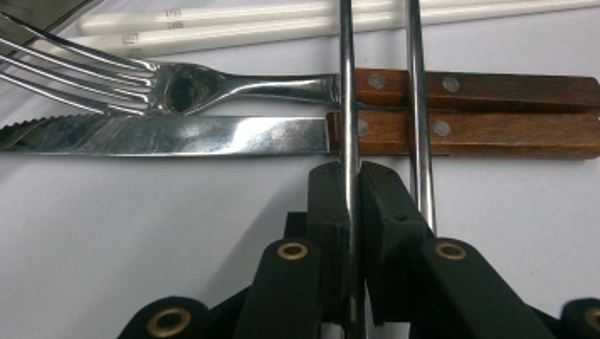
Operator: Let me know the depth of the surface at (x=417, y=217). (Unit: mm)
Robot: Its depth is about 74 millimeters.
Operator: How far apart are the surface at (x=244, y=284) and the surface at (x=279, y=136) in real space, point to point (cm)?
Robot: Around 4.7 centimeters.
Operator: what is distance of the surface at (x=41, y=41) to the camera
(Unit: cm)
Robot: 12.8 centimeters from the camera.
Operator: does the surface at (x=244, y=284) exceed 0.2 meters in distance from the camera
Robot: No.
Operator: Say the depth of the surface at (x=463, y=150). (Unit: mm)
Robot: Estimated at 119 millimeters.
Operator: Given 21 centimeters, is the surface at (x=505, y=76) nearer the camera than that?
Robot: Yes.
